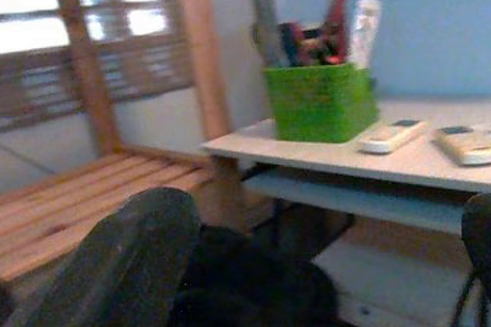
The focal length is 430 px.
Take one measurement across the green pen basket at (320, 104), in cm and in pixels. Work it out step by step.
Physical size ≈ 17.1 cm
Edge pixels: (272, 107), (374, 101)
Size in pixels = sqrt((374 - 272)^2 + (107 - 101)^2) = 102 px
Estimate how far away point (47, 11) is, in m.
0.919
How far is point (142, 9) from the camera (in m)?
1.067
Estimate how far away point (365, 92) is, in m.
0.694
